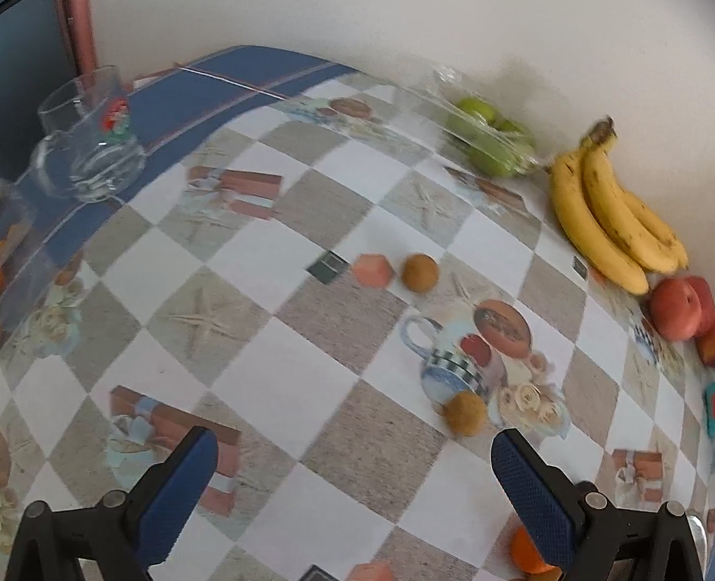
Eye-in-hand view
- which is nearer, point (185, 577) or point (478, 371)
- point (185, 577)
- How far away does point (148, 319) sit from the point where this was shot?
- about 0.186 meters
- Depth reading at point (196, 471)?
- about 0.080 meters
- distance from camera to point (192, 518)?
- about 0.130 meters
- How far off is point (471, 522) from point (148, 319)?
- about 0.242 meters
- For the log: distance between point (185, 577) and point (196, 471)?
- about 0.114 meters
